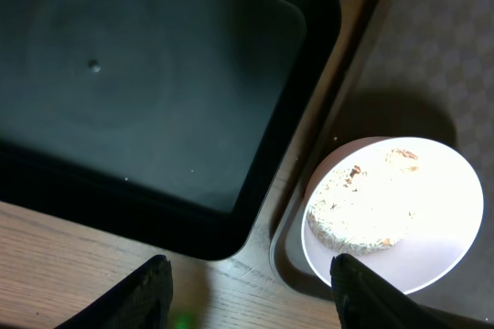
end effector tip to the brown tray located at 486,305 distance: 31.3 centimetres
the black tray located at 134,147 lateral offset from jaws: Left 8.4 centimetres
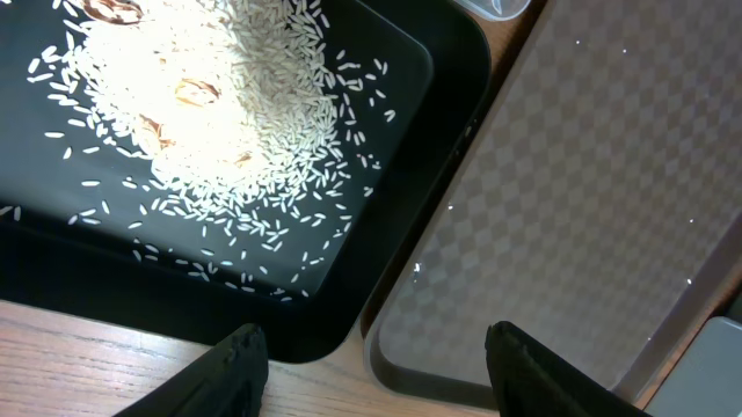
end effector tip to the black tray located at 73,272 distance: 15.7 centimetres
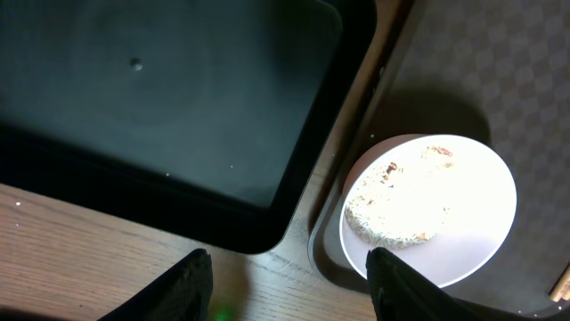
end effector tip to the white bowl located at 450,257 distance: 19.0 centimetres
